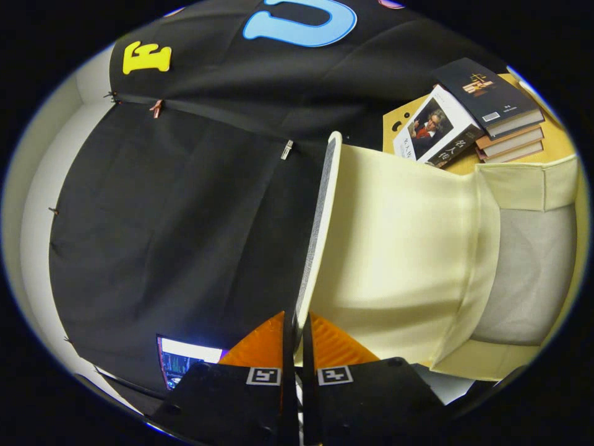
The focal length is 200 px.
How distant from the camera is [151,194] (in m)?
0.71

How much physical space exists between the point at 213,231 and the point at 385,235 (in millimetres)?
754

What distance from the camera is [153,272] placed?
0.68 meters

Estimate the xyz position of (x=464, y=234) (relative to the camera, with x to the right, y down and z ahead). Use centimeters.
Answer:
(20.7, 1.3, 18.7)

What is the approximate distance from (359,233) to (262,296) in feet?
2.50

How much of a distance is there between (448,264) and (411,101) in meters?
0.66

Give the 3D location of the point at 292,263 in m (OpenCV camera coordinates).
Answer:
(-0.020, 0.201, 0.862)

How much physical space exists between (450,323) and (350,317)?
0.15 meters

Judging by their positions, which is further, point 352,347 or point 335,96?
point 335,96

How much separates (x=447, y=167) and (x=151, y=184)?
1.04 meters

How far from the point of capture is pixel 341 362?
0.07m

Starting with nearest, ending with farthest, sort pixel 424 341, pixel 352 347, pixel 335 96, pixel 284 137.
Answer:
pixel 352 347 < pixel 424 341 < pixel 335 96 < pixel 284 137

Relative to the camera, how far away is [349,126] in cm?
73.7

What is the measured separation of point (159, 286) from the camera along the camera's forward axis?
0.68 meters

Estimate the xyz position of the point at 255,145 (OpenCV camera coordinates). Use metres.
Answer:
(-0.192, -0.418, 0.874)

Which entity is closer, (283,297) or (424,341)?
(424,341)

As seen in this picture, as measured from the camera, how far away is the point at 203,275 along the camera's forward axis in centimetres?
75.7

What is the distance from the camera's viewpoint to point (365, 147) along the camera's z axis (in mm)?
831

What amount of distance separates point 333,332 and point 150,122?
118.2 centimetres

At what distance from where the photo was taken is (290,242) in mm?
873

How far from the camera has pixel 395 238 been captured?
0.17 metres

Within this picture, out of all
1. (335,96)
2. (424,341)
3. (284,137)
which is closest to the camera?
(424,341)

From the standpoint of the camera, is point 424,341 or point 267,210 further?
point 267,210
